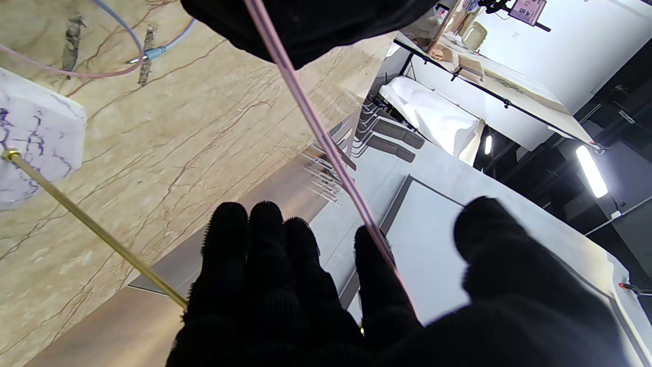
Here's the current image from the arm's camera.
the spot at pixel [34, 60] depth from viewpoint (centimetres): 17
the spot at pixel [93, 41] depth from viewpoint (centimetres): 19
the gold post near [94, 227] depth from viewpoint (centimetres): 16
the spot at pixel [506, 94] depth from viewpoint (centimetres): 178
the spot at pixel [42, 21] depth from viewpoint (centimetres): 16
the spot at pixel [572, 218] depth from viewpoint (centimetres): 324
